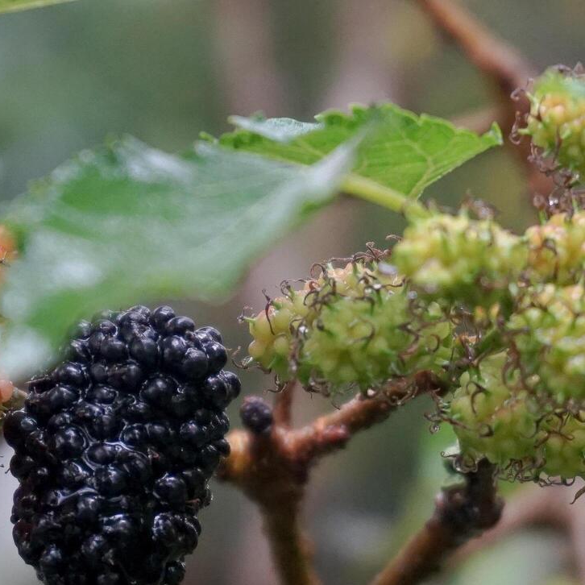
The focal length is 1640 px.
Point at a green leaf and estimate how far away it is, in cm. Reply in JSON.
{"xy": [147, 230], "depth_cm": 11.2}
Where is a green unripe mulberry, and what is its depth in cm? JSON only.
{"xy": [349, 330], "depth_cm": 12.1}
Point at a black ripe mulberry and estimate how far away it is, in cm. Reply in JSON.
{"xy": [119, 458], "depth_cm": 13.1}
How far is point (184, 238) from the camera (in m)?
0.111
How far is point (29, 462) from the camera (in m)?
0.133
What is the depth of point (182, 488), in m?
0.132
